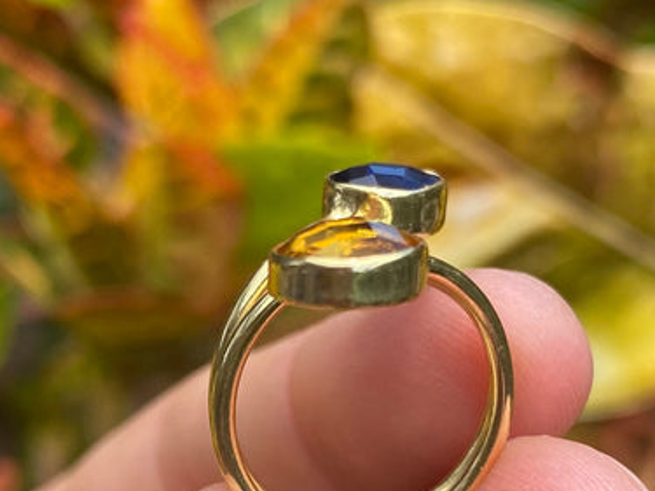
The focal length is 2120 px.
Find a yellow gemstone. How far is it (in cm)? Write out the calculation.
Position in the image: (348, 264)
Opposite edges: (268, 268), (427, 261)
Apparent span = sqrt((427 - 268)^2 + (268 - 261)^2) = 159 px
Real span: about 1.0 cm
Distance from the camera = focal length * real span / apparent span = 2120 * 1.0 / 159 = 13.3 cm
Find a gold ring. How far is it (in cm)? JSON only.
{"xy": [351, 280], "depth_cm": 13.6}
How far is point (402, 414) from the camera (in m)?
0.166
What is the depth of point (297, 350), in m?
0.172
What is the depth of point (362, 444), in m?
0.169
